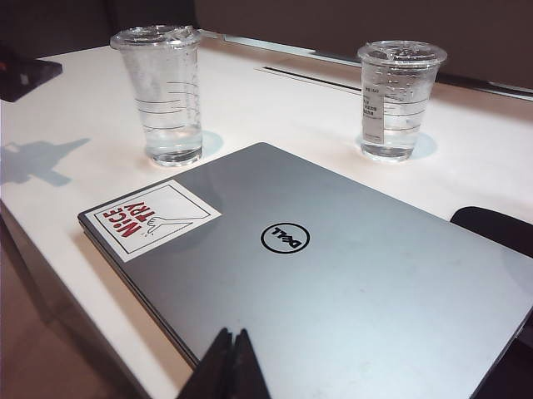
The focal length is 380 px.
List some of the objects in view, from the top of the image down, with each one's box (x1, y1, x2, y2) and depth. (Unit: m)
- clear plastic cup: [110, 26, 202, 166]; 0.374 m
- clear plastic cup: [357, 41, 447, 161]; 0.396 m
- silver Dell laptop: [79, 144, 533, 399]; 0.258 m
- black plastic object: [451, 206, 533, 258]; 0.327 m

